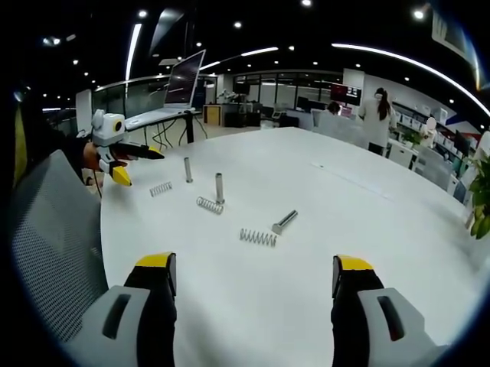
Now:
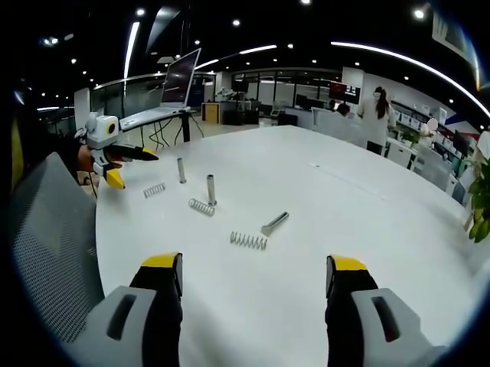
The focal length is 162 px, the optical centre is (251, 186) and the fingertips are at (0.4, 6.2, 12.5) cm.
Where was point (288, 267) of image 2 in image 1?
[297, 264]
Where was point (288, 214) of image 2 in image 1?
[296, 212]
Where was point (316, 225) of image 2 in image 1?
[322, 223]
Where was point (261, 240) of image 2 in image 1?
[270, 237]
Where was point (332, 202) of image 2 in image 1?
[336, 202]
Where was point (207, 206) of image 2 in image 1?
[215, 204]
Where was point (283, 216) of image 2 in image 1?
[292, 214]
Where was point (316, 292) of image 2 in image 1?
[323, 291]
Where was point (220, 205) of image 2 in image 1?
[227, 203]
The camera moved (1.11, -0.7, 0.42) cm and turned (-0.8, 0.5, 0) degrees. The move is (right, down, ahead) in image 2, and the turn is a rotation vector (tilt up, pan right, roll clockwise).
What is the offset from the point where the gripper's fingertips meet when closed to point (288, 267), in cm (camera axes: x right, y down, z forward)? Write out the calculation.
Match in image 1: (297, 264)
Lens distortion: too large to triangulate
Depth ≈ 19.2 cm
Right of the camera ≈ 4.9 cm
Down from the camera ≈ 10.6 cm
From the fingertips = (right, down, depth) − fingertips = (4.9, 10.6, 19.2) − (0.4, 6.2, 12.5) = (4.5, 4.4, 6.7) cm
Would the fingertips close on that exact spot? no
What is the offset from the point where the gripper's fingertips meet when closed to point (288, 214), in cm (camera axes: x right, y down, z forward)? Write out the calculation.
Match in image 1: (296, 212)
Lens distortion: small
With the camera's turn undone = (296, 212) rotated by (0.8, -0.5, 0) degrees = (294, 210)
Disparity in x = 294 − 288 = 6 px, too small to triangulate
Depth ≈ 27.6 cm
Right of the camera ≈ 6.5 cm
Down from the camera ≈ 4.8 cm
From the fingertips = (right, down, depth) − fingertips = (6.5, 4.8, 27.6) − (0.4, 6.2, 12.5) = (6.1, -1.4, 15.1) cm
Would the fingertips close on that exact spot? no
